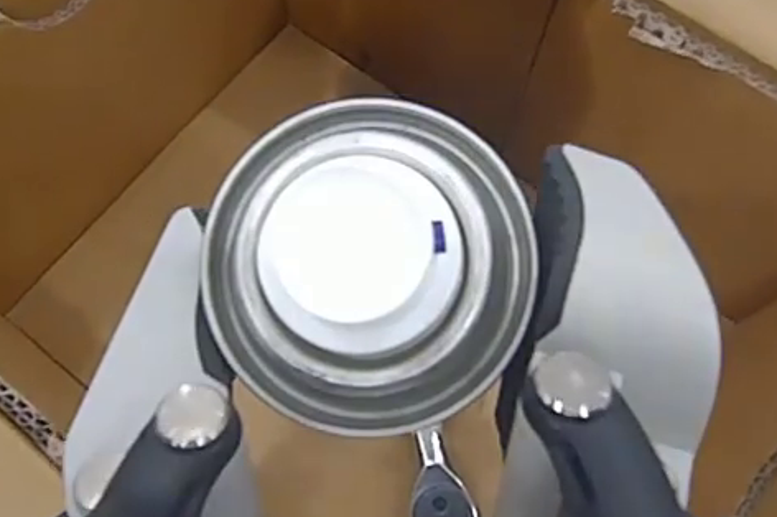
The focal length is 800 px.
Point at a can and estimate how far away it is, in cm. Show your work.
Pixel: (369, 279)
Edge pixels: (201, 266), (537, 266)
Size in the image = 537 - 201 = 336 px
Actual size ≈ 4.1 cm
Depth = focal length × actual size / size in the image = 800 × 4.1 / 336 = 9.8 cm
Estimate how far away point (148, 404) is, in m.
0.093
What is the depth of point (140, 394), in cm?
9.4
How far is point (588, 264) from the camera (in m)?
0.096
